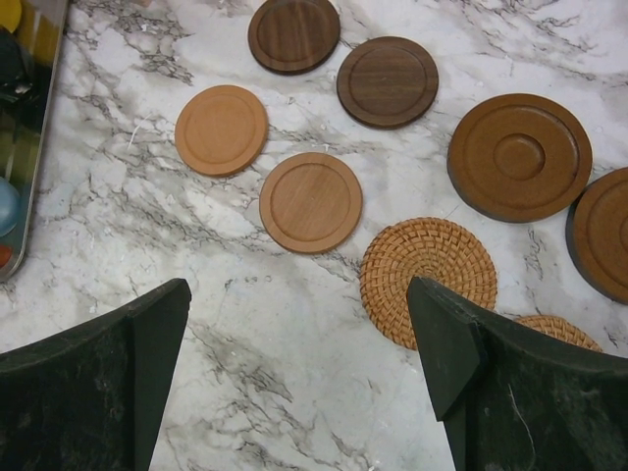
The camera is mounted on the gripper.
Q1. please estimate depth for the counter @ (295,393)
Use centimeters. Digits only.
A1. 31.3

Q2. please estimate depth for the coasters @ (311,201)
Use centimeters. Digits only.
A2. 33.4

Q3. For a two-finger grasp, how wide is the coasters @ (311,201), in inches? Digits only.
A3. 3.5

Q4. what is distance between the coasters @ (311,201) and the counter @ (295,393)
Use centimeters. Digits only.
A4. 16.0

